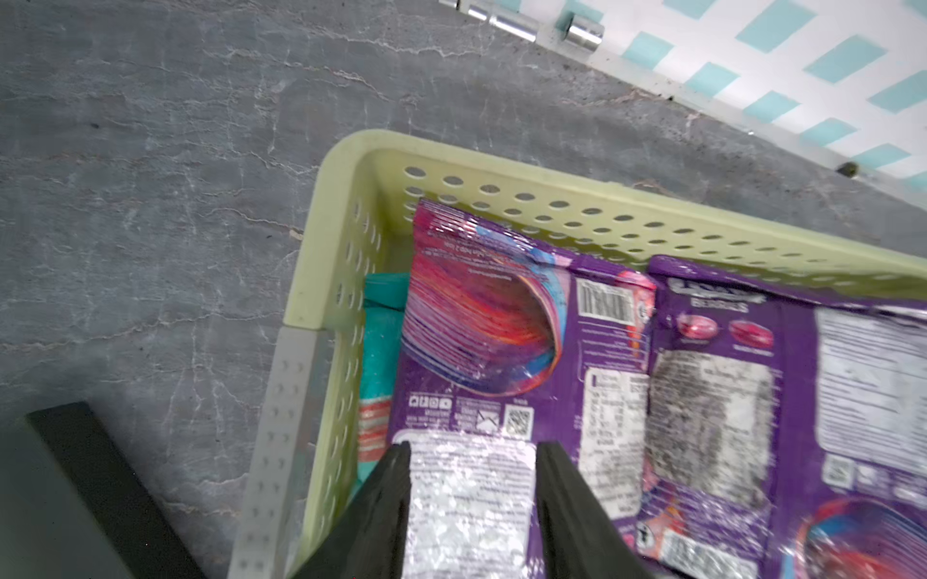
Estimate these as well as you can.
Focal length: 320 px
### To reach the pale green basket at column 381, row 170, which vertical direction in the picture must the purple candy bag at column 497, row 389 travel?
up

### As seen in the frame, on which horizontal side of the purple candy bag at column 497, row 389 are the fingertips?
left

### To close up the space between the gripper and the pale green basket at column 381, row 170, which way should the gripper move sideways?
left

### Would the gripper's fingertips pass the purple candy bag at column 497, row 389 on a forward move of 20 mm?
No

